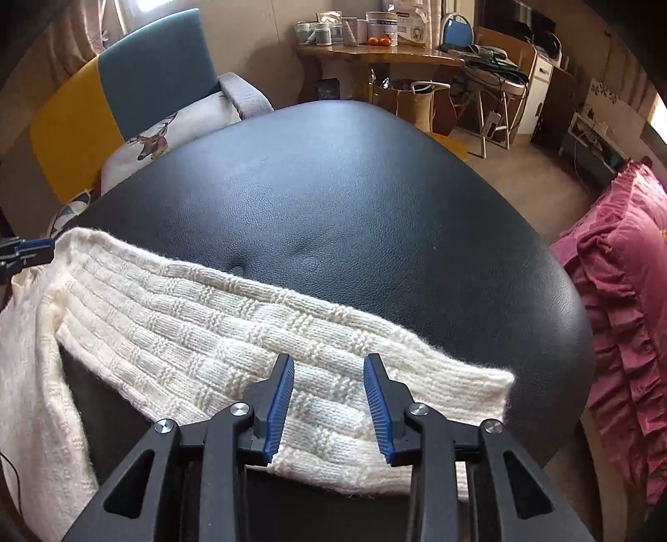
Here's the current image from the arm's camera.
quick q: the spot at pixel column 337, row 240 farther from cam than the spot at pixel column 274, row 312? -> Yes
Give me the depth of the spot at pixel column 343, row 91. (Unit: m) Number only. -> 0.957
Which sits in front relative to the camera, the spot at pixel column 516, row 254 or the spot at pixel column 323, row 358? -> spot at pixel column 323, row 358
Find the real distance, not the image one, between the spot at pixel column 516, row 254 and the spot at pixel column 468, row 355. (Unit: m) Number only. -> 0.110
